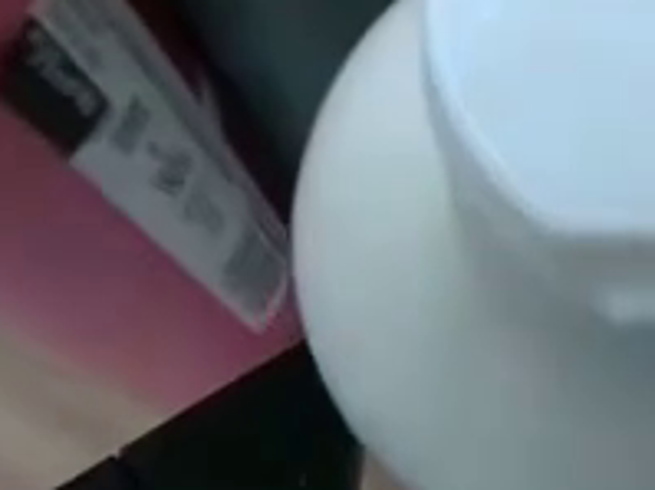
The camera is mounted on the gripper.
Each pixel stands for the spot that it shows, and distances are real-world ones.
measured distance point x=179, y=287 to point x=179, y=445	8cm
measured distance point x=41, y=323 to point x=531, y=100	12cm
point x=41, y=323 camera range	15cm
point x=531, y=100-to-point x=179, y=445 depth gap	3cm
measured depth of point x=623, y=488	7cm
